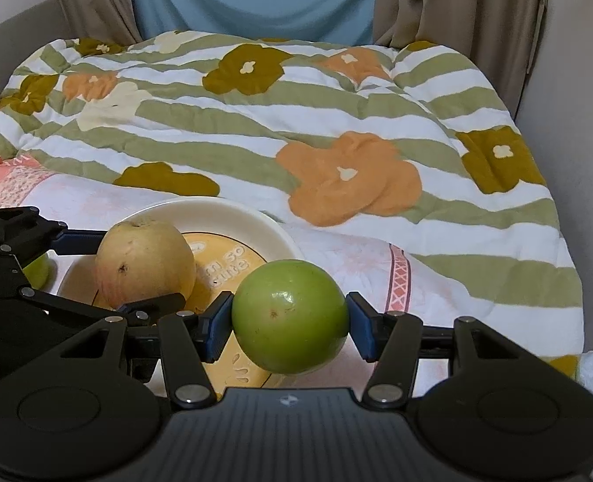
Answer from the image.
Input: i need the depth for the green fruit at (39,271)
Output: 9.2 in
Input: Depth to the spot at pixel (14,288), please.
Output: 4.4 in
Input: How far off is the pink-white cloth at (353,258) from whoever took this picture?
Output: 10.7 in
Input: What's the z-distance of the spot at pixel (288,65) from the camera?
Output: 30.0 in
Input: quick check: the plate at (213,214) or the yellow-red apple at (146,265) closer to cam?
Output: The yellow-red apple
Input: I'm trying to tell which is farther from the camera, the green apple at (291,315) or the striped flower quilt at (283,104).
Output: The striped flower quilt
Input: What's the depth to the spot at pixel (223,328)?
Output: 4.6 in
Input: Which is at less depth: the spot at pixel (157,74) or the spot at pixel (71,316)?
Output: The spot at pixel (71,316)
